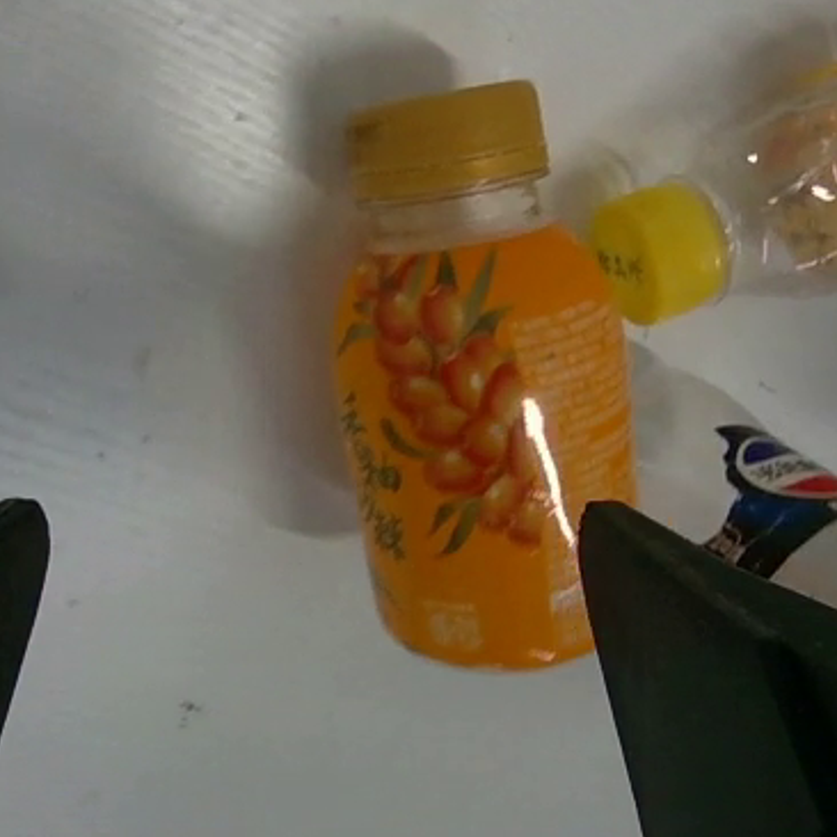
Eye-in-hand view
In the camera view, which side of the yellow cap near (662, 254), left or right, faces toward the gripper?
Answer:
Left.
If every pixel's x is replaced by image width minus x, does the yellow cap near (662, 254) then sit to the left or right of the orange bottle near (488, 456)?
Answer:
Left.
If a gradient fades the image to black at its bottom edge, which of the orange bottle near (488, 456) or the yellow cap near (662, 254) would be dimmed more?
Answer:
The orange bottle.
